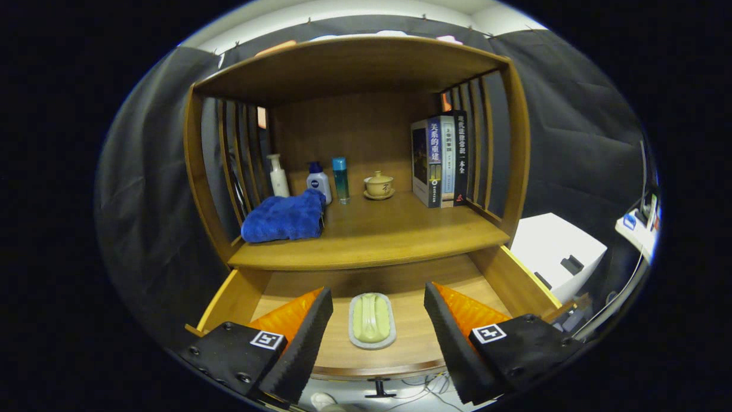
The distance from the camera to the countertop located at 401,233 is 0.362 meters.
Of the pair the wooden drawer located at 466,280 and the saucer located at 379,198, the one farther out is the saucer.
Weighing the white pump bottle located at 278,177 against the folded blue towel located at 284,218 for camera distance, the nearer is the folded blue towel.
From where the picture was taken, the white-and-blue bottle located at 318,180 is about 0.528 meters away.
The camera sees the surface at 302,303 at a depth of 0.112 meters.
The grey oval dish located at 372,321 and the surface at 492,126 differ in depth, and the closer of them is the grey oval dish located at 372,321.
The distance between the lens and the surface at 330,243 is 0.353 meters.
